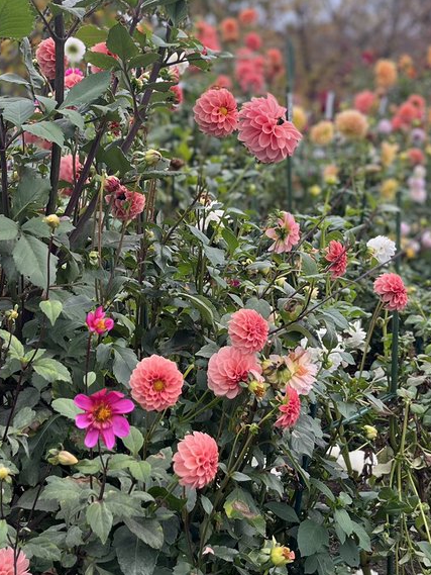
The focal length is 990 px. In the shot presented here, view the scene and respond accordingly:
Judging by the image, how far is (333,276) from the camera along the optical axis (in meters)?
1.58

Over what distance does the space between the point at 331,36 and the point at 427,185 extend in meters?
11.9

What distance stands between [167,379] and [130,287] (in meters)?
0.30

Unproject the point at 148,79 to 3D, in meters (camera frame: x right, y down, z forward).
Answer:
(-0.10, -0.32, 1.48)

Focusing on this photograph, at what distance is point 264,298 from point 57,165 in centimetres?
37

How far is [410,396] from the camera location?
1634 mm

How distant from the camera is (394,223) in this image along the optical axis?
9.90 ft

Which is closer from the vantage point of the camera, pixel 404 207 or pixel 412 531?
pixel 412 531

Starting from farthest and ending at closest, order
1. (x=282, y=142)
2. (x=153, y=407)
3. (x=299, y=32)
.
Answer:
1. (x=299, y=32)
2. (x=282, y=142)
3. (x=153, y=407)

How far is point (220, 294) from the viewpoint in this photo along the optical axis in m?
1.53

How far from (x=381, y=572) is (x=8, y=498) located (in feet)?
2.90

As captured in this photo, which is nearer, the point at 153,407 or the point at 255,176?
the point at 153,407

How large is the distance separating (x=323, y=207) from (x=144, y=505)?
2.41 feet

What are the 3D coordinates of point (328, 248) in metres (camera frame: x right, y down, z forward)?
(0.18, -0.07, 1.64)

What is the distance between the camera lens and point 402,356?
190 centimetres

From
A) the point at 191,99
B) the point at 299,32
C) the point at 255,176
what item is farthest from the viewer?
the point at 299,32

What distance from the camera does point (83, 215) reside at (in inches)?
59.3

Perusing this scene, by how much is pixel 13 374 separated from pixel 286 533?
486 mm

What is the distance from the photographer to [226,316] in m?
1.43

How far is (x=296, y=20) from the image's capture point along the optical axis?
51.1 feet

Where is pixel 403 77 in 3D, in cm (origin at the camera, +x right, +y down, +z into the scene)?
(122, -138, 650)

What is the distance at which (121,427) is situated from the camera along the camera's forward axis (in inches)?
46.6

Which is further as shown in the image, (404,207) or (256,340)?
(404,207)
